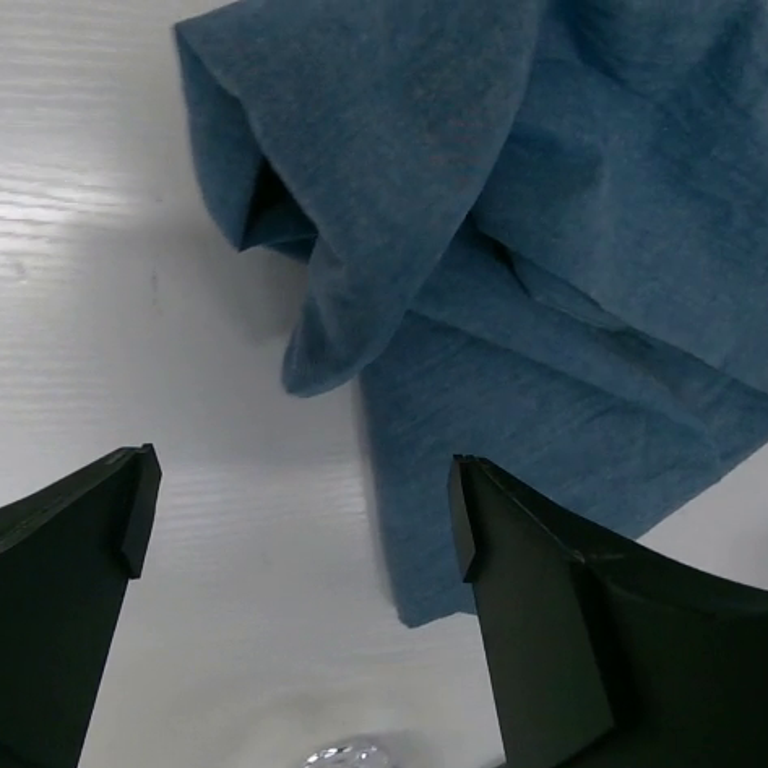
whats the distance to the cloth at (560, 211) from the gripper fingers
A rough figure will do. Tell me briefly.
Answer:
The cloth at (560, 211) is located 0.11 metres from the end effector's fingertips.
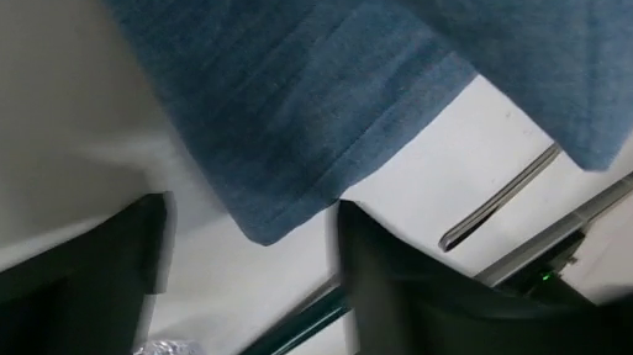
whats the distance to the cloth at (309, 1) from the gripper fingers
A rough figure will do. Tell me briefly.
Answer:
The cloth at (309, 1) is located 0.06 metres from the end effector's fingertips.
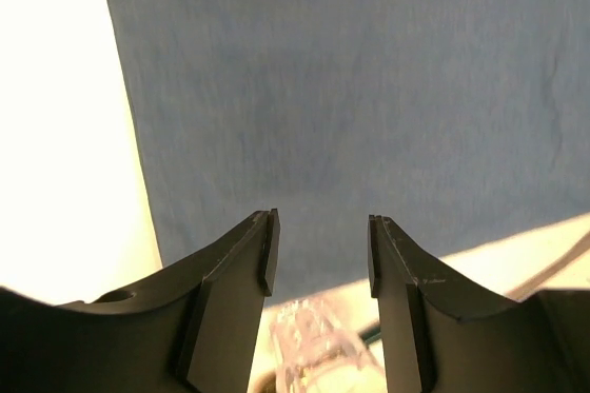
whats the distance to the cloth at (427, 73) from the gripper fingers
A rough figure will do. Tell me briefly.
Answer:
The cloth at (427, 73) is located 0.21 metres from the end effector's fingertips.
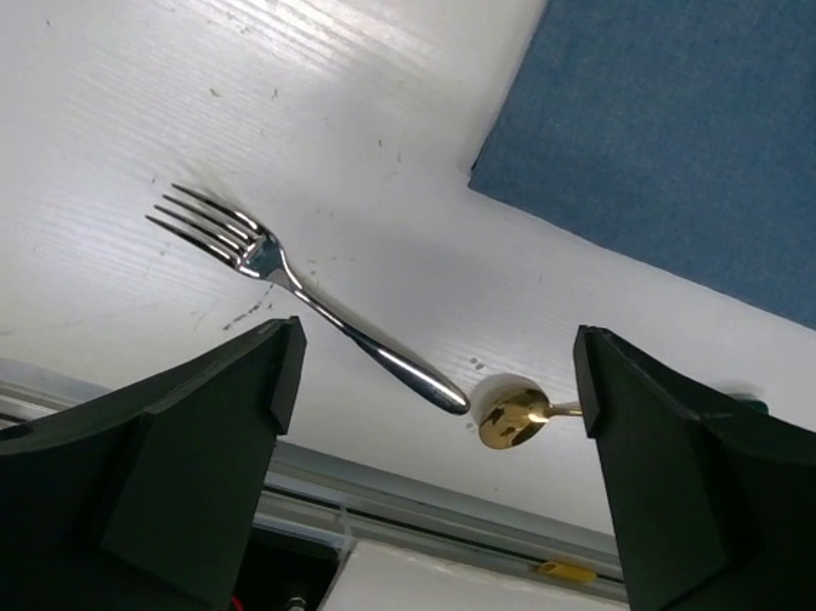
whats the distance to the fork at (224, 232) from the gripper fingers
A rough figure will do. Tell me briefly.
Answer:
The fork at (224, 232) is located 0.16 metres from the end effector's fingertips.
